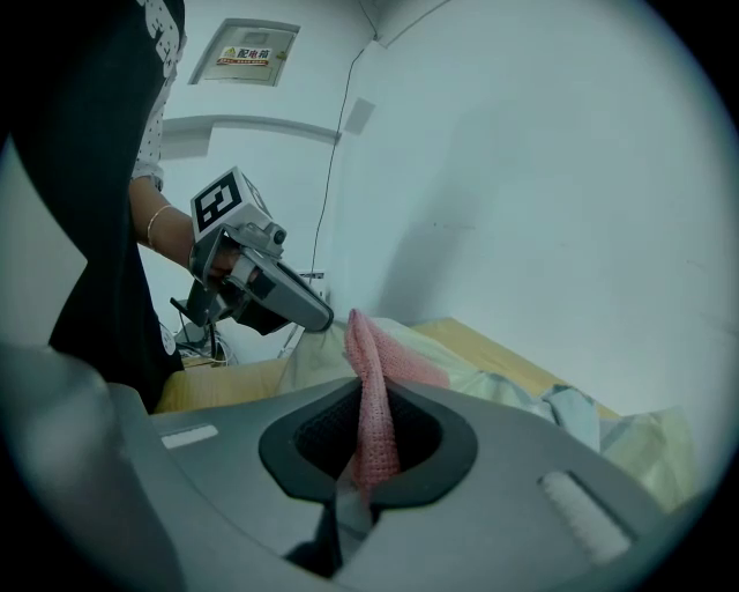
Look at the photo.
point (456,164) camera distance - 39 centimetres
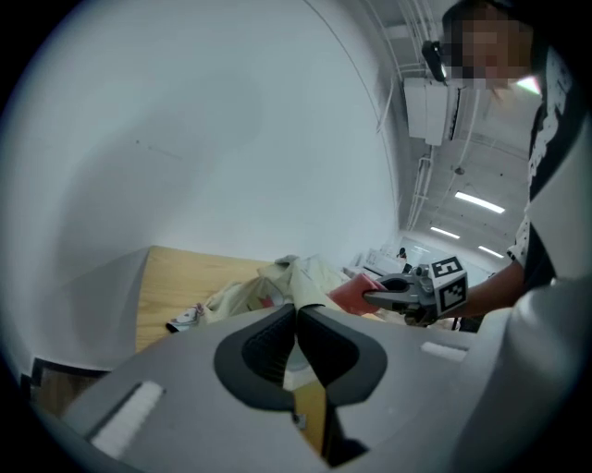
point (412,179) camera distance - 265 centimetres
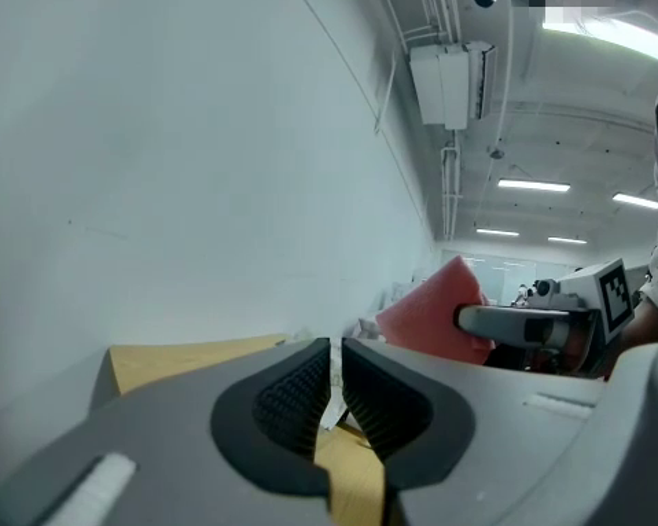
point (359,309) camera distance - 144 centimetres
